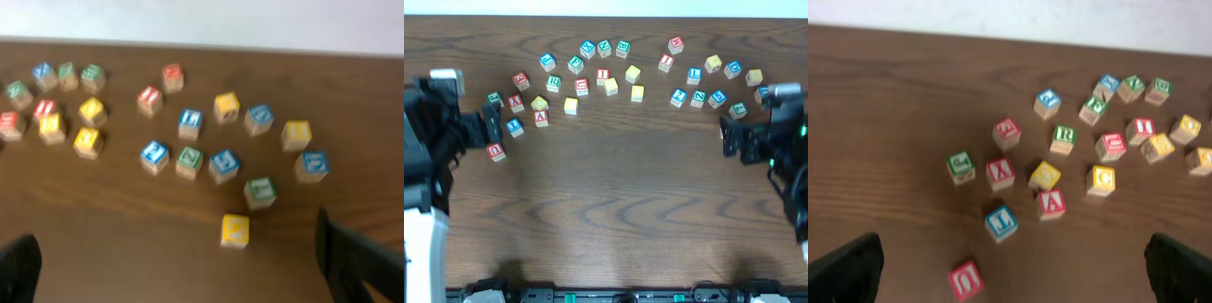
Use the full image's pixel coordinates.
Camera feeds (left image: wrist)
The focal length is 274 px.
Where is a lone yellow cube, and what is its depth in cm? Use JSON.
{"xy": [235, 231], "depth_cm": 32.5}
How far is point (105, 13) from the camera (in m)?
0.515
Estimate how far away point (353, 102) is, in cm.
45.1
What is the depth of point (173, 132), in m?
0.440
